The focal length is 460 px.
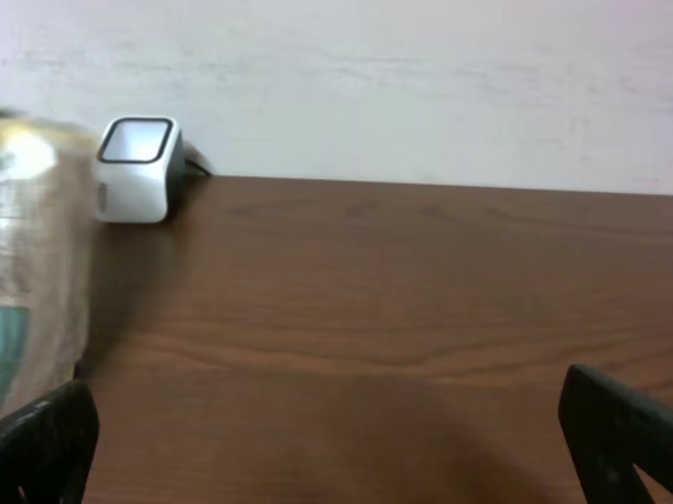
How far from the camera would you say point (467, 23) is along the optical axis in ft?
1.624

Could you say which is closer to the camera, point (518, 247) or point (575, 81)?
point (518, 247)

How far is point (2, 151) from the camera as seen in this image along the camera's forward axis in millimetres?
251

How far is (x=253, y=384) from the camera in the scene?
0.997ft

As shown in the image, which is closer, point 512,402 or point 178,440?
point 178,440

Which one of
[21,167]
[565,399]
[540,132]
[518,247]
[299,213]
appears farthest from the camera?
[540,132]

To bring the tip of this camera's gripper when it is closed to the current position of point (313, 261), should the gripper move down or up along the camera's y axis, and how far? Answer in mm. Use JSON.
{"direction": "up", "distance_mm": 26}

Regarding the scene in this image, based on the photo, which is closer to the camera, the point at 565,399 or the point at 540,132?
the point at 565,399

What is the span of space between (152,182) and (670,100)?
1.913 ft

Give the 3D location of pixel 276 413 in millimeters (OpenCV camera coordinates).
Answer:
(-38, 102, 285)

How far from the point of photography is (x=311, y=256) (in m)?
0.439

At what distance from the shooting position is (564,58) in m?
0.509

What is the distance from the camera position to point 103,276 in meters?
0.400

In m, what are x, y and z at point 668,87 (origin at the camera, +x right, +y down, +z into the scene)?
(0.372, -0.185, 0.521)

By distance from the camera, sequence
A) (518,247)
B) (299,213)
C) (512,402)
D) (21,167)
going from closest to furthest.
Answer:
(21,167) < (512,402) < (518,247) < (299,213)

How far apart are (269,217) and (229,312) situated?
16.4 cm

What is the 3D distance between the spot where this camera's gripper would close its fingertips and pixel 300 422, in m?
0.200

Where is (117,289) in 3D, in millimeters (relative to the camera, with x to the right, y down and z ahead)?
(-190, 32, 385)

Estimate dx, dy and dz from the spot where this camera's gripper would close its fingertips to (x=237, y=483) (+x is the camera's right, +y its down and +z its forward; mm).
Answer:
(-50, 92, 150)

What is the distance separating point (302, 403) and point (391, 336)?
0.092 metres

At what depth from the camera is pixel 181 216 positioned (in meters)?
0.500

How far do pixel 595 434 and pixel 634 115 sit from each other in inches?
22.65

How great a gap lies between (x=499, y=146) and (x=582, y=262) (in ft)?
0.603

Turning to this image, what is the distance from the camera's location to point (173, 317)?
0.358 m

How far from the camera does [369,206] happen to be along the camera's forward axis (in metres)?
0.535

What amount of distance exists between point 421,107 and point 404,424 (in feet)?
1.263

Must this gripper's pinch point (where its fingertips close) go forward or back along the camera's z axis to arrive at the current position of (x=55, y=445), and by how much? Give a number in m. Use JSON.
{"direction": "back", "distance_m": 0.018}
